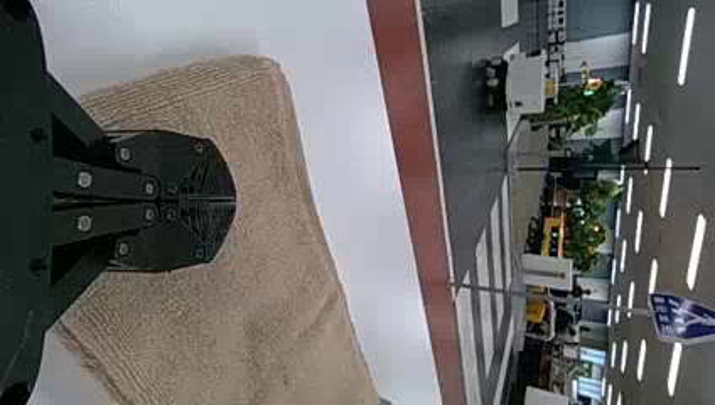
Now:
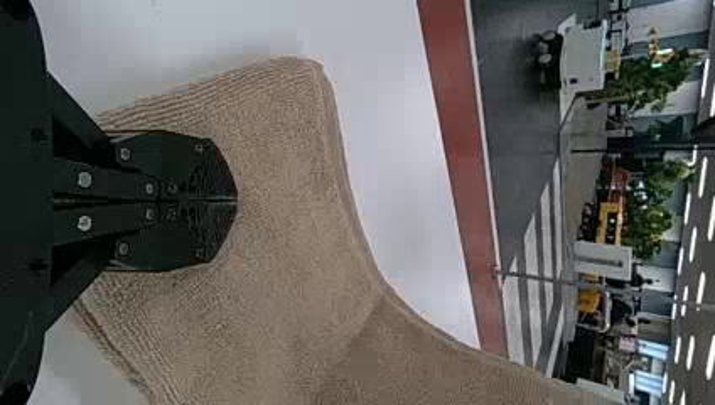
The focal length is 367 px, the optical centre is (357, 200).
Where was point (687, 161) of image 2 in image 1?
[616, 180]
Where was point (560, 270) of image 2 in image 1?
[509, 282]
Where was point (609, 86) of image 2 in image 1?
[549, 111]
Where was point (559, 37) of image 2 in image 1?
[504, 64]
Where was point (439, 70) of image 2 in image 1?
[394, 87]
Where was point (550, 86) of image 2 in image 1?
[497, 108]
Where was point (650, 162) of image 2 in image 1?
[586, 181]
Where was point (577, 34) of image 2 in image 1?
[520, 62]
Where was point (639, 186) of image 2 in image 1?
[577, 203]
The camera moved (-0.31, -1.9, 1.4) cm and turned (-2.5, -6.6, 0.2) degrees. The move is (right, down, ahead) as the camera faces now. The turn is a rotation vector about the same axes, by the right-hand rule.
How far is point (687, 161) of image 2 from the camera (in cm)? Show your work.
In image 1: (616, 180)
Lens distortion: small
Without the rotation = (616, 180) rotated by (2.5, 6.6, -0.2) degrees = (686, 160)
Parallax in x = 686 − 687 = -1 px, too small to triangulate
Depth ≈ 1110.4 cm
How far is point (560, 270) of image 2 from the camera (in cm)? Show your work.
In image 1: (509, 282)
Lens distortion: small
Without the rotation = (509, 282) rotated by (2.5, 6.6, -0.2) degrees = (560, 269)
Parallax in y = 269 − 270 = -1 px, too small to triangulate
Depth ≈ 638.7 cm
